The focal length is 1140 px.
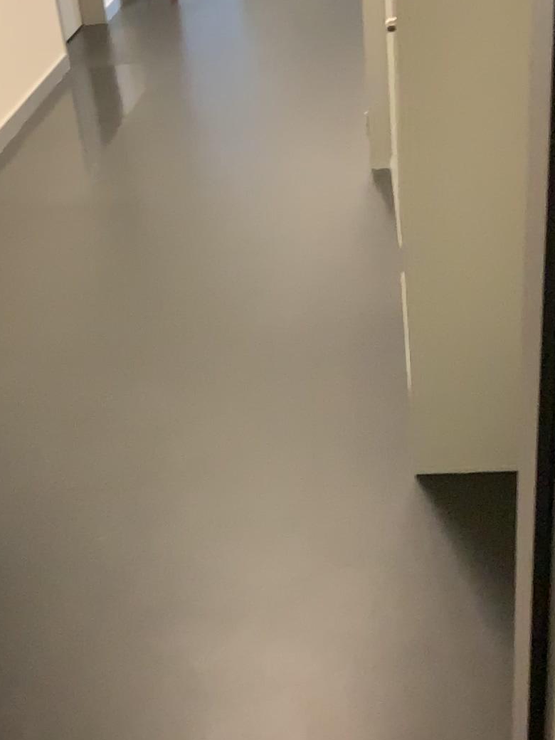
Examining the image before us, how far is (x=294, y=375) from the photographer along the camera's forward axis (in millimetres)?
2954

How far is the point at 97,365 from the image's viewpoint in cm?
310

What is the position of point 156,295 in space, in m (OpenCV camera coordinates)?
(-0.37, -0.23, 3.46)

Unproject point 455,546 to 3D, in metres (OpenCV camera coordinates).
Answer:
(0.35, 0.35, 2.30)

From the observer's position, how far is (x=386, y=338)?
3091 millimetres

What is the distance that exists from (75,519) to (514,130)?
3.99 ft

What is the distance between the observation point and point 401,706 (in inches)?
75.4

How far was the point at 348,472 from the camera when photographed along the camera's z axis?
2.56 meters

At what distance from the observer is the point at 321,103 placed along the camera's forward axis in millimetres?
5036

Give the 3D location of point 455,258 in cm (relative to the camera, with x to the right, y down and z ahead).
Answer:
(35, -22, 226)

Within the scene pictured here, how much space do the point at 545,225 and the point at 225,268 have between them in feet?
9.02

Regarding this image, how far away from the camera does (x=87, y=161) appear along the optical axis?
4.61 metres

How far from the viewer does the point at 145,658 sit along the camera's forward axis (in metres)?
2.07

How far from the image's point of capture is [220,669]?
2029 mm
